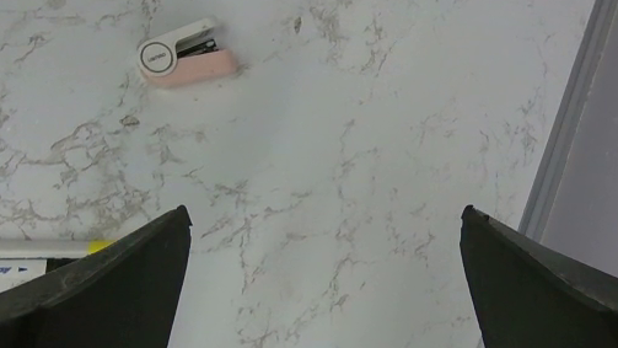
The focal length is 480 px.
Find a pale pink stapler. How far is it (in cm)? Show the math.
Position in the image: (186, 55)
Opposite edges: (143, 73), (217, 46)
Apparent span = sqrt((217 - 143)^2 + (73 - 46)^2) = 79 px
Real span ≈ 5.6 cm
Depth = focal length * real span / apparent span = 480 * 5.6 / 79 = 34.0 cm
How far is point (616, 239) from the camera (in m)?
0.46
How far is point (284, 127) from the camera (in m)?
0.38
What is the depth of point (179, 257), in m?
0.14
